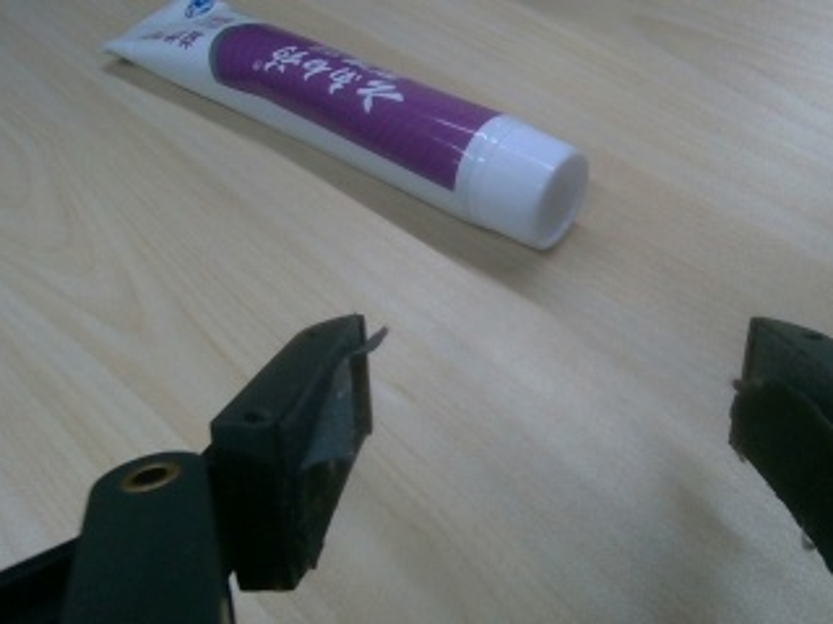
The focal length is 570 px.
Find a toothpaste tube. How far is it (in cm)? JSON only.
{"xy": [472, 162], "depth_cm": 13.7}
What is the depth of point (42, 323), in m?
0.16
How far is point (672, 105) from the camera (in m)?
0.18
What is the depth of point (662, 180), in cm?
16.8
